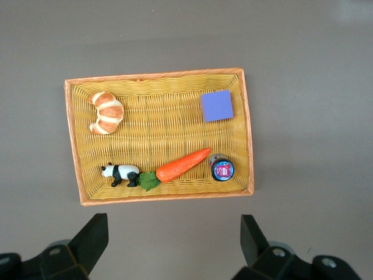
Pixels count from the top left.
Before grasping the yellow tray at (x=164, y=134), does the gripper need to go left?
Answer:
yes
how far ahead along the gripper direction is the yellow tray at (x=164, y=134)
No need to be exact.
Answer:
16in in the pointing direction.
